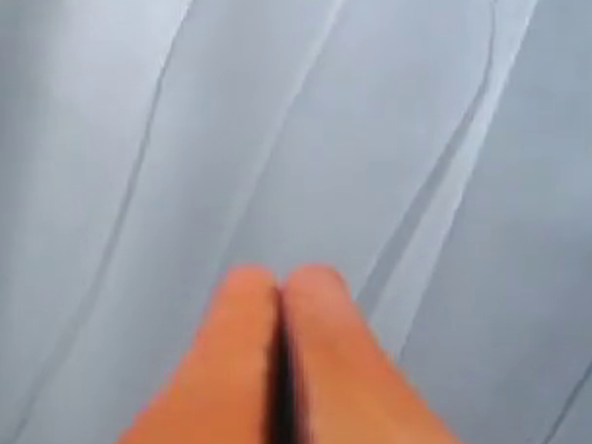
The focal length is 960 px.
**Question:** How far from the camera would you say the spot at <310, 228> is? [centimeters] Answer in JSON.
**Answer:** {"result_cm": 72.5}

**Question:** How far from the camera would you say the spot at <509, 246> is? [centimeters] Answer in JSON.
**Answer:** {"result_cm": 72.7}

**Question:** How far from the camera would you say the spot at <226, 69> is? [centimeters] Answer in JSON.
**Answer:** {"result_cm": 70.7}

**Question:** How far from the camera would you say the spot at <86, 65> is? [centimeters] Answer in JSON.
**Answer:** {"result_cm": 70.7}

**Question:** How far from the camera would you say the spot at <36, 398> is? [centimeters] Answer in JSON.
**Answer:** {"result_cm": 73.8}

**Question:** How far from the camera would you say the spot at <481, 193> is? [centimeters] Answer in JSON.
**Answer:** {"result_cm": 72.1}

